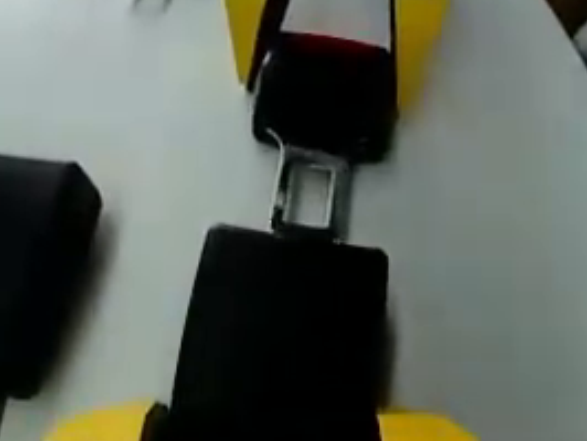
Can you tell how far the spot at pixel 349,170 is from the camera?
16.5 cm

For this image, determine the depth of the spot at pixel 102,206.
15.0 cm

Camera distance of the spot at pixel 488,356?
13.6 cm

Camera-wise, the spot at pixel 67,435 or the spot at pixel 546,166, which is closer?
The spot at pixel 67,435

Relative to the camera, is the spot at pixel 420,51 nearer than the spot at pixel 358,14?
Yes

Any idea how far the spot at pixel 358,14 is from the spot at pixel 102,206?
15.0 cm

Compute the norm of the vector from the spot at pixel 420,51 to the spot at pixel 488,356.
11.0 cm

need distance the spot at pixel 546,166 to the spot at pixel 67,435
19.0 cm

